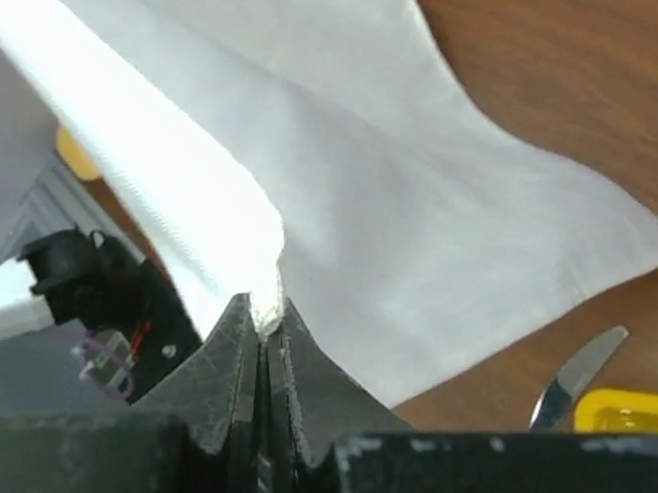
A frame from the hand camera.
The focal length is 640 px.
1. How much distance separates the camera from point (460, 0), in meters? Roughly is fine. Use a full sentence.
Point (460, 0) has a depth from the camera of 0.63 meters.
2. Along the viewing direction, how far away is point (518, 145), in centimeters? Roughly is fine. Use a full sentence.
Measured from the camera, point (518, 145) is 56 centimeters away.
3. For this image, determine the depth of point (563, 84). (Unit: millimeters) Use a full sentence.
Point (563, 84) is at a depth of 559 millimeters.
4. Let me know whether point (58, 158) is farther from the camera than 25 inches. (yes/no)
Yes
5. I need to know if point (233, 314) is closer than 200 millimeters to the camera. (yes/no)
Yes
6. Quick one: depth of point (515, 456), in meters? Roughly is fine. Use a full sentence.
In camera coordinates, point (515, 456) has a depth of 0.03 meters.
